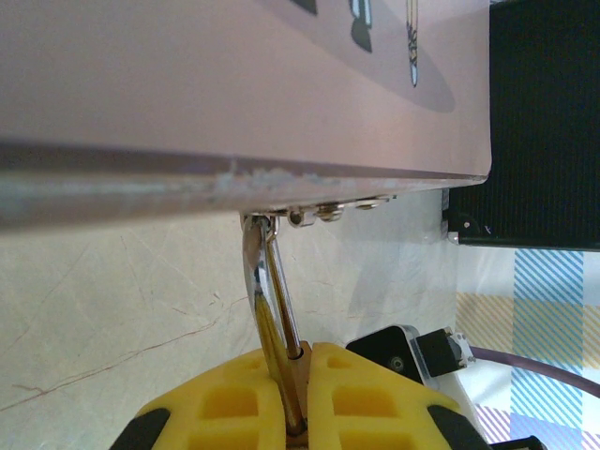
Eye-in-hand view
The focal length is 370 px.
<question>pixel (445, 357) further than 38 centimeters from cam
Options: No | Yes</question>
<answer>No</answer>
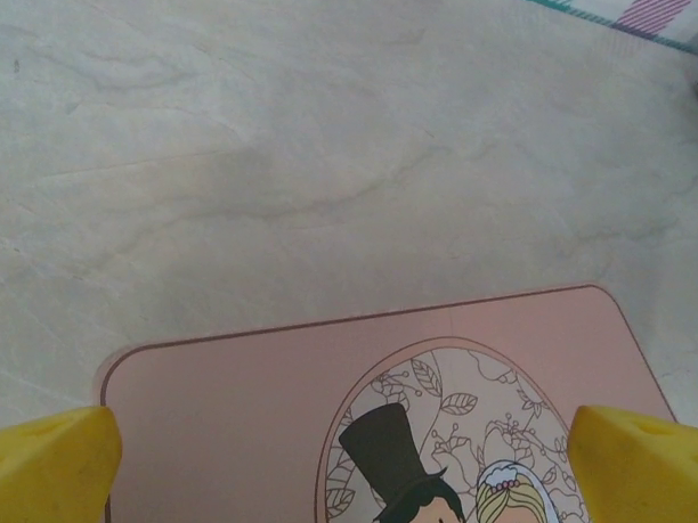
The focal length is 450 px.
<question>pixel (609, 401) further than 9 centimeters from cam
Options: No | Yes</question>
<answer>Yes</answer>
